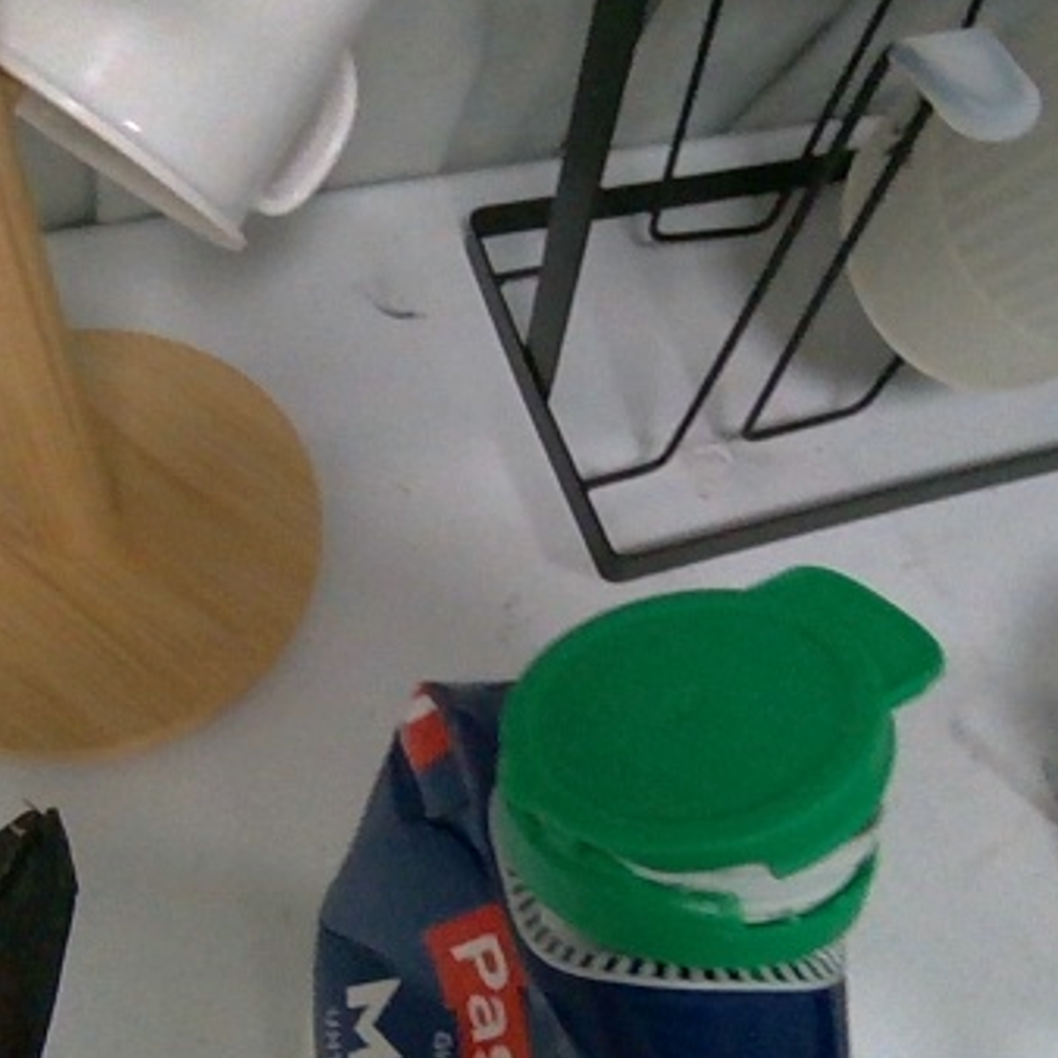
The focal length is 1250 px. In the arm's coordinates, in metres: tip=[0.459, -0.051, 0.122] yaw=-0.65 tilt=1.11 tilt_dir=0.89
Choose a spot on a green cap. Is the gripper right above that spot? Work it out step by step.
Green cap: at (699, 746)
Spot straight below the gripper: (557, 823)
Offset right in the picture ~ 0.010 m
Offset up in the picture ~ 0.002 m
Picture right, in the arm's axes = (cos(yaw), sin(yaw)) = (cos(-0.65), sin(-0.65)) = (0.796, -0.605)
Picture up, in the arm's axes = (-sin(yaw), cos(yaw)) = (0.605, 0.796)
Move = offset right * picture right + offset up * picture up = 0.010 * (0.796, -0.605) + 0.002 * (0.605, 0.796) = (0.009, -0.004) m
Goal = tip + move = (0.459, -0.051) + (0.009, -0.004) = (0.468, -0.055) m
Length of the move = sqrt(0.009**2 + (-0.004)**2) = 0.010 m
Lined up (within 0.02 m)? 0.010 < 0.02, so yes
